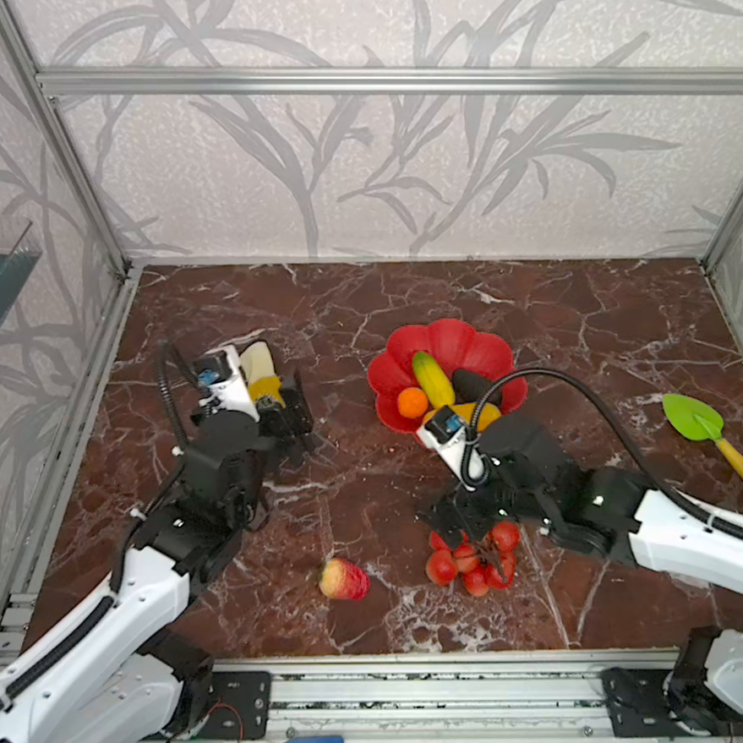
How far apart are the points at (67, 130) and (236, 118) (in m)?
0.277
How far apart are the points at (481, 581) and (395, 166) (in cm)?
69.4
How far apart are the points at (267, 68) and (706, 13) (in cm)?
65.8
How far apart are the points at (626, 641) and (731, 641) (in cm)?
20.0
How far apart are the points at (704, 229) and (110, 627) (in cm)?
119.2
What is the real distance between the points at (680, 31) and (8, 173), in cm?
103.2
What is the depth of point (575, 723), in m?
0.749
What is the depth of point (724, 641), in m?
0.643
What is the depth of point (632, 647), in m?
0.801
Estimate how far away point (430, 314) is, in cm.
116.6
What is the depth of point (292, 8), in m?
0.903
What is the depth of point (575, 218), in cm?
121.7
